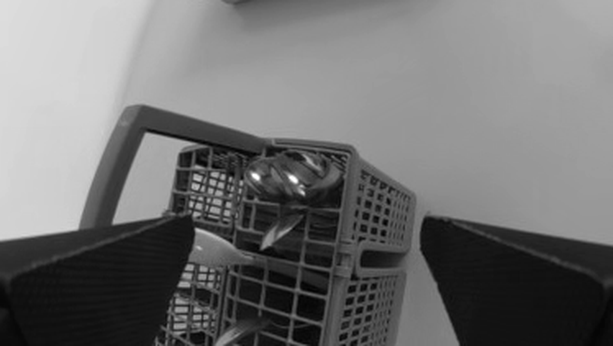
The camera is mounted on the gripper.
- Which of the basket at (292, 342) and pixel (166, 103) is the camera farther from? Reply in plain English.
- Out of the basket at (292, 342) and pixel (166, 103), the one further from the camera is pixel (166, 103).
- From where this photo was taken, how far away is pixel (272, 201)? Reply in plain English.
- The depth at pixel (272, 201) is 0.206 m.
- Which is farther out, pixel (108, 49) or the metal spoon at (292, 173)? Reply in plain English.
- From the camera's viewpoint, the farther of pixel (108, 49) and the metal spoon at (292, 173) is pixel (108, 49).
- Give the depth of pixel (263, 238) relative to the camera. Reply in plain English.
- The range from the camera to pixel (263, 238) is 0.203 m.
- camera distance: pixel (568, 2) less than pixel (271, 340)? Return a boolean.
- false
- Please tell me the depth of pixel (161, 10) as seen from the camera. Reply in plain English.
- Pixel (161, 10) appears at a camera distance of 0.621 m.
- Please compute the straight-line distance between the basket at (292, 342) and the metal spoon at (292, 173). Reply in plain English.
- A straight line from the basket at (292, 342) to the metal spoon at (292, 173) would be 0.090 m long.
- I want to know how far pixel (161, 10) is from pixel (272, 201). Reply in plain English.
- The Euclidean distance from pixel (161, 10) to pixel (272, 201) measures 0.585 m.
